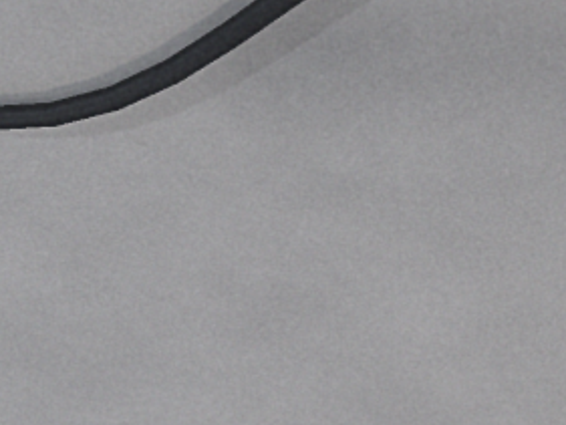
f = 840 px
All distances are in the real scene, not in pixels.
[INFO] distance from the spot at pixel x=45, y=107 to the spot at pixel x=142, y=25: 2.9 cm.
[INFO] depth of the spot at pixel x=170, y=329: 23.5 cm.
[INFO] estimated depth of the spot at pixel x=520, y=234: 19.2 cm.
[INFO] the spot at pixel x=142, y=25 distance from lens: 16.0 cm.
